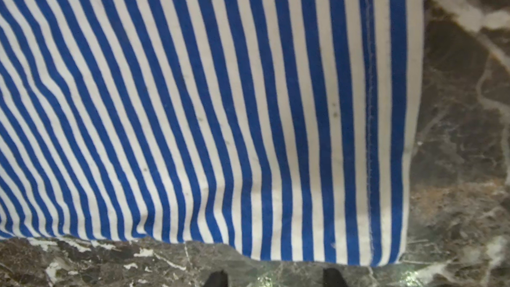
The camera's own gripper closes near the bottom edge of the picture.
Side of the cloth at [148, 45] with respect to the end effector: left or right?
left
What is the projected distance from the fingertips to the cloth along the approach direction in cm? A rough figure will do. Number only.
5
